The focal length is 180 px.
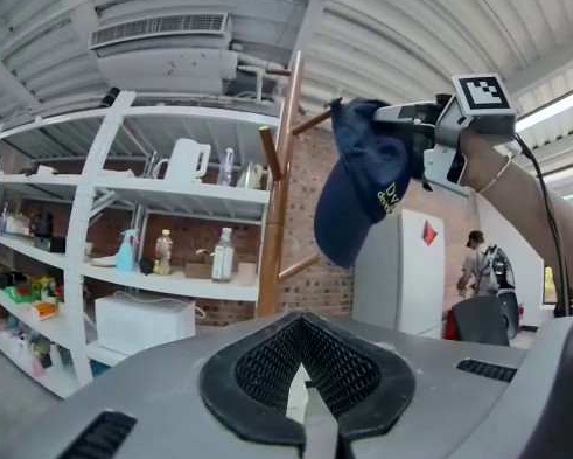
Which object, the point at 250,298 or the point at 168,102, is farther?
the point at 168,102

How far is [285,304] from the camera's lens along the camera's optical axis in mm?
1360

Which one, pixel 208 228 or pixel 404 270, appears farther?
pixel 208 228

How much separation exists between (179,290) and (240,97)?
168.8 cm

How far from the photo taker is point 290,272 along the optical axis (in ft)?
0.996

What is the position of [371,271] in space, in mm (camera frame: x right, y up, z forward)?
(634, -318, 1218)

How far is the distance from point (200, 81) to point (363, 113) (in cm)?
170.0

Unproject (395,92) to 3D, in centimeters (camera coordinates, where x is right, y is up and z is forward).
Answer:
(111.6, 143.5, 136.9)

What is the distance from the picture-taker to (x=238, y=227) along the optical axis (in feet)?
4.485

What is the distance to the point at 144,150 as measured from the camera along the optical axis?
43.04 inches

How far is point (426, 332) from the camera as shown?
928 mm

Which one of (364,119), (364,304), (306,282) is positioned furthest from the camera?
(306,282)

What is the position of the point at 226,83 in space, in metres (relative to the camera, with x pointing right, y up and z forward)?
(-0.549, 1.301, 1.275)

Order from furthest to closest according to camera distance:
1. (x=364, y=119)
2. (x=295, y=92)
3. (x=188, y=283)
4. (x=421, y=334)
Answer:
1. (x=421, y=334)
2. (x=188, y=283)
3. (x=295, y=92)
4. (x=364, y=119)

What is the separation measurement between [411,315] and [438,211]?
1804 mm

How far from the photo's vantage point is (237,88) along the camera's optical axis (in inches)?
54.51

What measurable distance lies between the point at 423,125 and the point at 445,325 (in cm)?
281.2

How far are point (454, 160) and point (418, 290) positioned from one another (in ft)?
3.791

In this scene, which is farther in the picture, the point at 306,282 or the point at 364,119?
the point at 306,282

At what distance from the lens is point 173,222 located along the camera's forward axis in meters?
1.247

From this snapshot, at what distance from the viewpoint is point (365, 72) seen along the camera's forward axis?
4.049 ft

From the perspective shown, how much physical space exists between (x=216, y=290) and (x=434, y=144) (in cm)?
74.6

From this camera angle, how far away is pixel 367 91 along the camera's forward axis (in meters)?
1.449
